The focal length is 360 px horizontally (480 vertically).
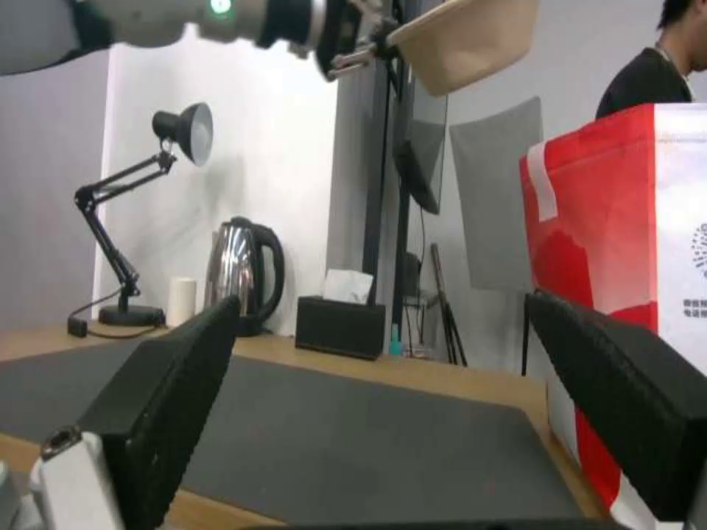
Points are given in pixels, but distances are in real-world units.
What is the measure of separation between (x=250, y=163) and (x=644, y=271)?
94.7 cm

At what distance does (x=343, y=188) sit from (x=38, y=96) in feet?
2.913

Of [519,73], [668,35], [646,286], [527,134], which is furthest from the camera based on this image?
[519,73]

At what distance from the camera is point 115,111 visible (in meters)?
1.188

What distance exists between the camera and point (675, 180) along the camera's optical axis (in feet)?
0.911

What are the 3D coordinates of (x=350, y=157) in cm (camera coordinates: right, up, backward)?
(-1.1, 24.5, -107.4)

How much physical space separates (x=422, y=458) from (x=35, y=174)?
1223 mm

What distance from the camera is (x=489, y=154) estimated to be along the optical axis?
5.414 ft

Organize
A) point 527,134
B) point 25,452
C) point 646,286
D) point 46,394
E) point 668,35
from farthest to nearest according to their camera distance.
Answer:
point 527,134, point 668,35, point 46,394, point 25,452, point 646,286

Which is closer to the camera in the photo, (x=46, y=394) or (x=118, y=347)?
(x=46, y=394)

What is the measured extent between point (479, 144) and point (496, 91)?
1490mm

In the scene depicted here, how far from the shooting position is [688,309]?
26.2cm

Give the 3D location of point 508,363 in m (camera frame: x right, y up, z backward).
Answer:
(1.216, -0.576, -2.823)

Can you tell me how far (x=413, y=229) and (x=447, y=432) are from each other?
8.488 ft

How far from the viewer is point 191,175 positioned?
1093 millimetres

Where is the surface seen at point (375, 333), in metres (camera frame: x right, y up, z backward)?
(0.048, -0.114, -0.811)

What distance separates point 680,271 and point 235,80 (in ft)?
3.510

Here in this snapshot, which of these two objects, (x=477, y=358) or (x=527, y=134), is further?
(x=477, y=358)

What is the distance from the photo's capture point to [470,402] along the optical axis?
591 mm

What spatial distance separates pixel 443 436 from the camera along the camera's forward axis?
44.7 cm

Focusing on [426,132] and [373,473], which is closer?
[373,473]

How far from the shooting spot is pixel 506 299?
111.38 inches

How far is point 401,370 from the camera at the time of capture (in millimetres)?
756
